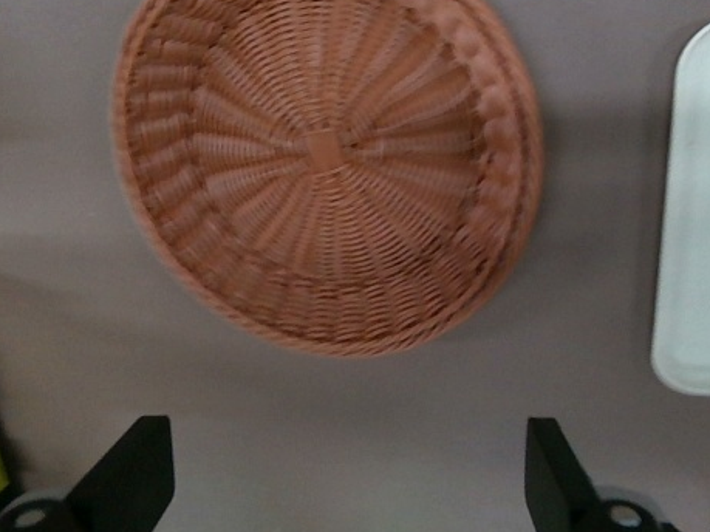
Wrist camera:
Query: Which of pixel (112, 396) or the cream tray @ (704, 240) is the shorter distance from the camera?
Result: That's the cream tray @ (704, 240).
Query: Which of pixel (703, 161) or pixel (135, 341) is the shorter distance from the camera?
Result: That's pixel (703, 161).
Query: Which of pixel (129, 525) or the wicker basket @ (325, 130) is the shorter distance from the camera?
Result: That's pixel (129, 525).
